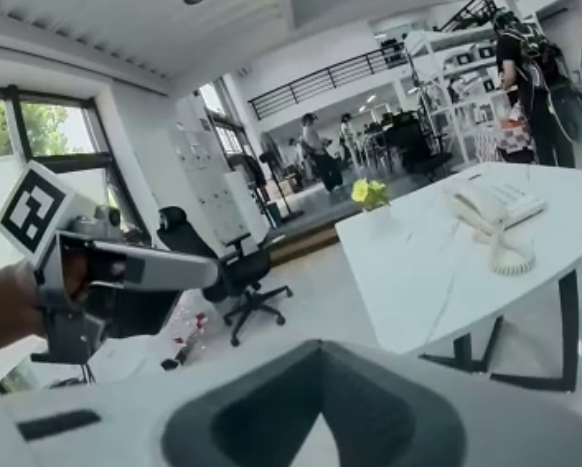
Relative to the camera, the spot at column 253, row 81 is deeper than the spot at column 236, row 207 by 1.53 metres.
Of the spot at column 518, row 83 and the spot at column 325, row 261, the one with the larger depth is the spot at column 325, row 261.
The distance between the lens and the spot at column 264, row 103 is 4.76 metres.
Along the camera's viewing axis, the spot at column 401, row 146 is 2.86 metres out.
The estimated depth of the spot at column 274, row 17 from the camera is 2.51 metres.
Measured in 3D, the distance from the spot at column 274, row 17 to the spot at column 253, row 81 is 2.23 metres.
